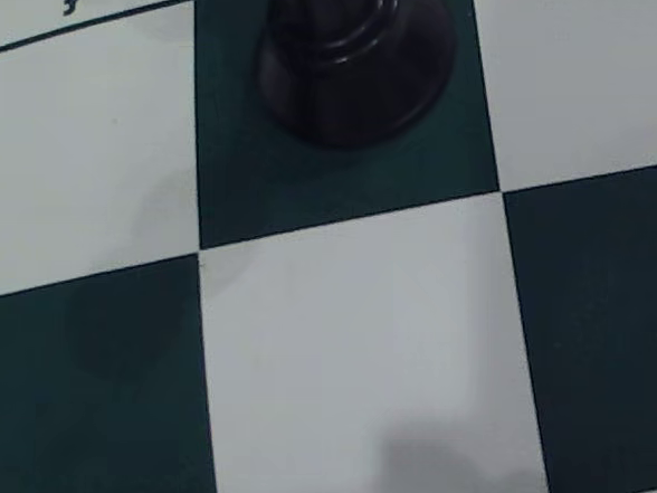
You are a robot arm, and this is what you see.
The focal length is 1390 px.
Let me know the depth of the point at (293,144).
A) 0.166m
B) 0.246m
A)
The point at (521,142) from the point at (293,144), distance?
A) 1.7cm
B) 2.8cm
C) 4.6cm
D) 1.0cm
B)
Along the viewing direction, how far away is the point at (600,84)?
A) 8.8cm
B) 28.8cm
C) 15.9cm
C)
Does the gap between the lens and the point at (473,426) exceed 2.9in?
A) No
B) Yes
B)
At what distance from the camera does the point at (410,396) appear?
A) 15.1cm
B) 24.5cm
A)
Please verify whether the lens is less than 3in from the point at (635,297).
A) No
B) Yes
A)
